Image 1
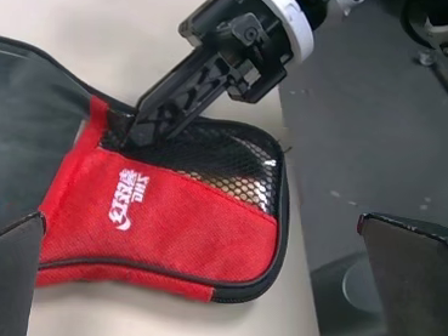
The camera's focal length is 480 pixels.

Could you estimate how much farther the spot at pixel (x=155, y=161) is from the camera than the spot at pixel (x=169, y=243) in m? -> 0.038 m
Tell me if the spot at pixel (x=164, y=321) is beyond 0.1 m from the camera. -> yes
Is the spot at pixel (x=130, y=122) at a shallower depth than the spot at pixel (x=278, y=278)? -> no
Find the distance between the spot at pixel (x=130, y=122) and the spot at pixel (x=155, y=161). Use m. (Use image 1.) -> 0.029 m
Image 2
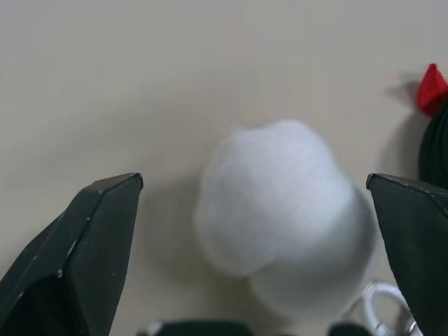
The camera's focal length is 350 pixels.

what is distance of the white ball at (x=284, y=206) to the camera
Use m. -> 0.096 m
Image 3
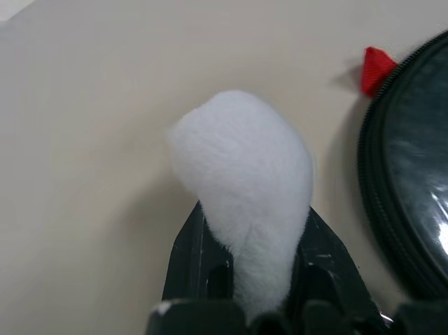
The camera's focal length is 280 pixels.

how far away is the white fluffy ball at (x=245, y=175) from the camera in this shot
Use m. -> 0.063 m
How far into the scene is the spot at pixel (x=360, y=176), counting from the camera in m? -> 0.121 m
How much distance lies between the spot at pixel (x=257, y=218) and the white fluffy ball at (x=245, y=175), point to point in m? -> 0.010 m
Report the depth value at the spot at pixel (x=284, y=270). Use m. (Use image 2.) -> 0.097 m
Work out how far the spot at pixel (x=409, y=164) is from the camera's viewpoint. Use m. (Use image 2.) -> 0.154 m
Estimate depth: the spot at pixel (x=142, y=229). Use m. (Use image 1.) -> 0.229 m
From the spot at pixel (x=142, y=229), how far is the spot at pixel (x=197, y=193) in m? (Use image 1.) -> 0.037 m
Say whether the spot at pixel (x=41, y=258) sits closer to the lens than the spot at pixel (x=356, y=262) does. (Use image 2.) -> yes
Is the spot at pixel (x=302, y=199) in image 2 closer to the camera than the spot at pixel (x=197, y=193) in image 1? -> yes
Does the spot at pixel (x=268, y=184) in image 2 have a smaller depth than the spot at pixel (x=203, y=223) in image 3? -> no
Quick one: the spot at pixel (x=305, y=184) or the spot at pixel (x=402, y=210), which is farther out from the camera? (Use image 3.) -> the spot at pixel (x=402, y=210)
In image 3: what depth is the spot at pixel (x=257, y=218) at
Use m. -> 0.063 m
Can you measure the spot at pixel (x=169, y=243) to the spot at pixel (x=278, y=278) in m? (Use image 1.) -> 0.056 m
